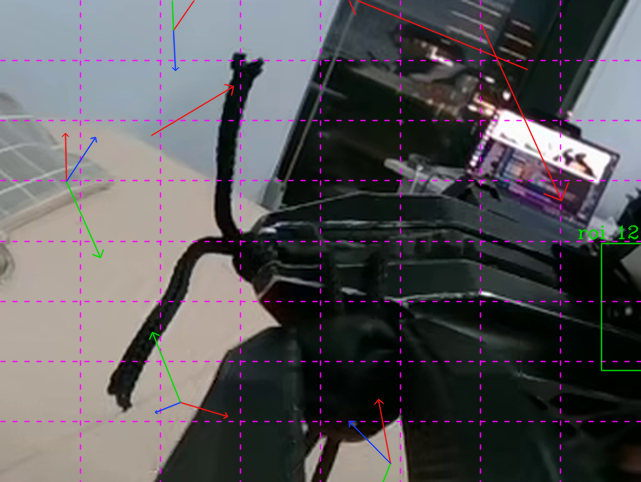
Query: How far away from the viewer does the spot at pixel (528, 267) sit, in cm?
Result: Roughly 12.3 cm.
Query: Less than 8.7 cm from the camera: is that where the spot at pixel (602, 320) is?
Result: nope
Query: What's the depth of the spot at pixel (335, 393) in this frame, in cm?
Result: The depth is 9.0 cm.
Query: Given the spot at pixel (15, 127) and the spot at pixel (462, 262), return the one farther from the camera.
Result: That's the spot at pixel (15, 127).
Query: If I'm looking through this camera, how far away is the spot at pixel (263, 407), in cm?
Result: Somewhere near 7.6 cm.
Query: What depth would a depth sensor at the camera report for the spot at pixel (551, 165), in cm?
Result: 131.4 cm or so.
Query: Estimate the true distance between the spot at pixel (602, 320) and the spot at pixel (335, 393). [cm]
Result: I'd say 5.4 cm.
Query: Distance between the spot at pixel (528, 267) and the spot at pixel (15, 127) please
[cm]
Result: approx 54.8 cm
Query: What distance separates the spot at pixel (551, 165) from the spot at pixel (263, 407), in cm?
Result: approx 130.8 cm
